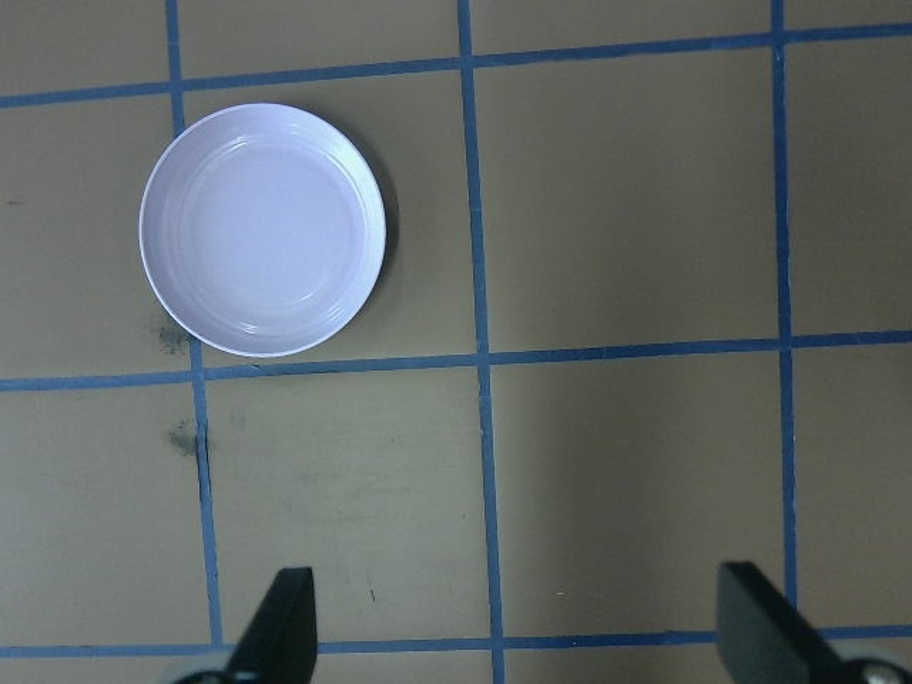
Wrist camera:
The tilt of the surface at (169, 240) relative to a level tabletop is 36°.
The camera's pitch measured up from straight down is 5°.
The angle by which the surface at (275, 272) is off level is 0°.
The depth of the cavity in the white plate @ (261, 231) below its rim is 0.022 metres.
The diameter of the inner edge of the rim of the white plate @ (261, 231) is 0.181 metres.
